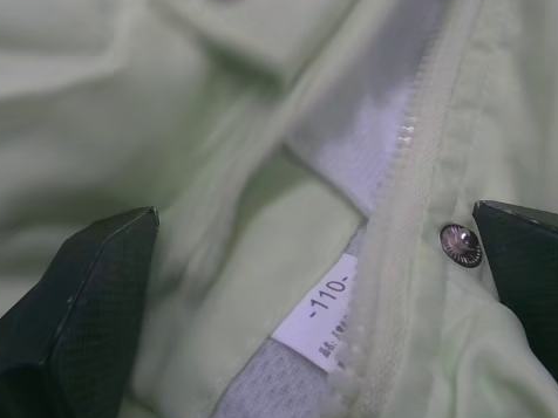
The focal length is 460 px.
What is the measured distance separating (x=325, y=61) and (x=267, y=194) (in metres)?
0.030

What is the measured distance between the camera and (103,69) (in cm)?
8.2

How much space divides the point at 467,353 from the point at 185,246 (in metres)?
0.055

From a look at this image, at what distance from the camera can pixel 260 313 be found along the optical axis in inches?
3.35

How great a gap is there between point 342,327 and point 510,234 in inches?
1.44

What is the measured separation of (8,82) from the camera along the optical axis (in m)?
0.075

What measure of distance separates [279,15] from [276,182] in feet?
0.110

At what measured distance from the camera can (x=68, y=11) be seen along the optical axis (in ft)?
0.273

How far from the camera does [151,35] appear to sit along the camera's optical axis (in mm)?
88

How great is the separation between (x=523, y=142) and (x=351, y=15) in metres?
0.048

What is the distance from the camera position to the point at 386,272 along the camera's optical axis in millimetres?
87

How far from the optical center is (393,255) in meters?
0.089

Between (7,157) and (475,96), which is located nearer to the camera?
(7,157)

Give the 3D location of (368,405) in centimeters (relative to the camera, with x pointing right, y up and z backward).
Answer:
(1.4, -3.0, -7.3)

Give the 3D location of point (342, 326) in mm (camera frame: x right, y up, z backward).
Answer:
(11, -20, -81)

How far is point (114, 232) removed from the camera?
3.00 inches

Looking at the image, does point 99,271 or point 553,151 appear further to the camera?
point 553,151

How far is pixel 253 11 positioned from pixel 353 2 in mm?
22

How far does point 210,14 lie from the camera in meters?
0.090

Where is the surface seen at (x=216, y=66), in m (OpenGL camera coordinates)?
(-0.013, 0.029, -0.091)
